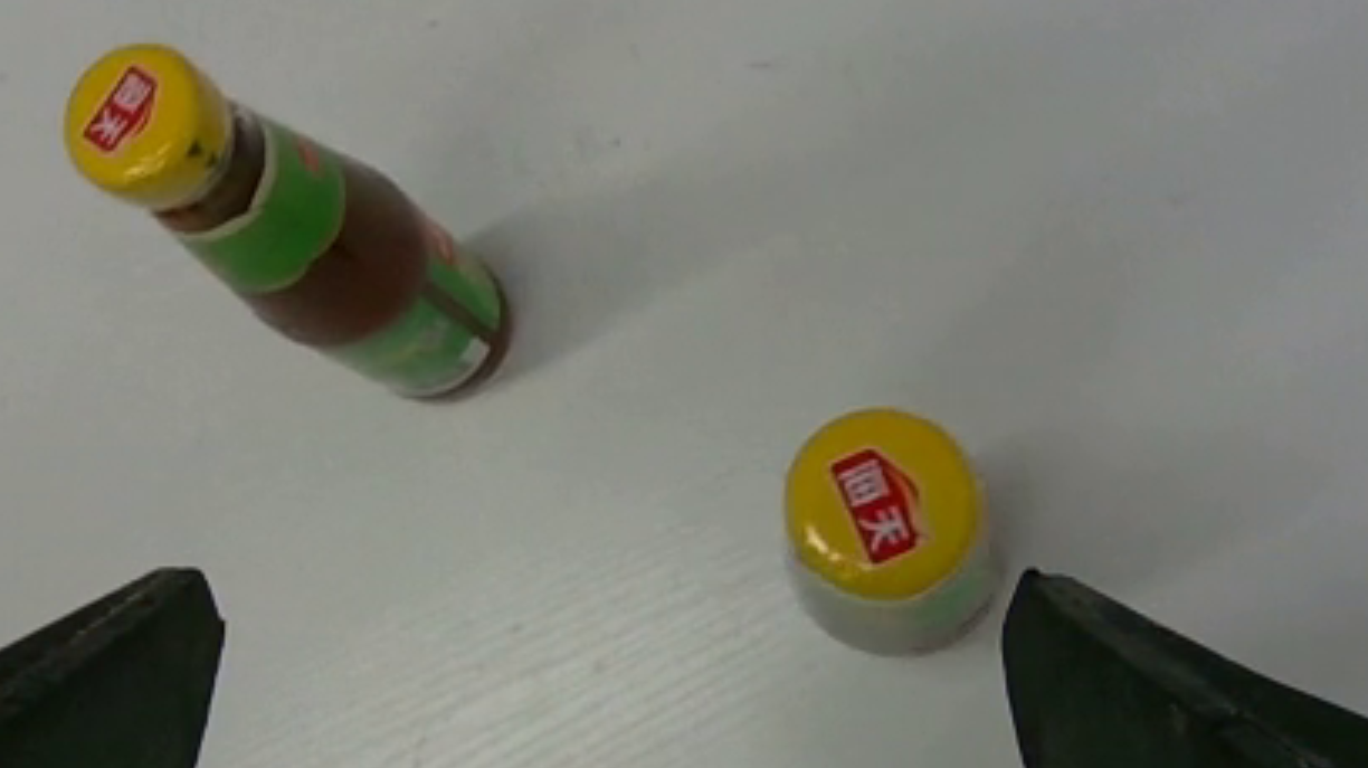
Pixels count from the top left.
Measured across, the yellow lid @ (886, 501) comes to 3 centimeters.
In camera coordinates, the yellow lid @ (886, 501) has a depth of 22 centimeters.
